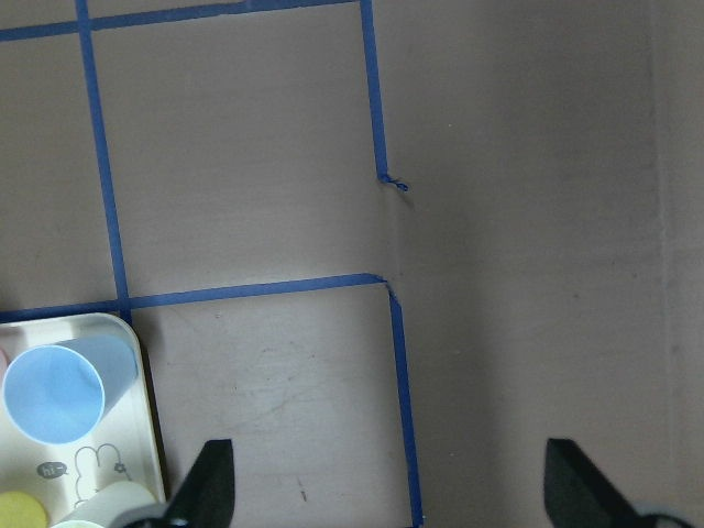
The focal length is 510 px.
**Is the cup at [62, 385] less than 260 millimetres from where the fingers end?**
no

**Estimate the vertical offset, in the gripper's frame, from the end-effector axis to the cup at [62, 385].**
75 millimetres down

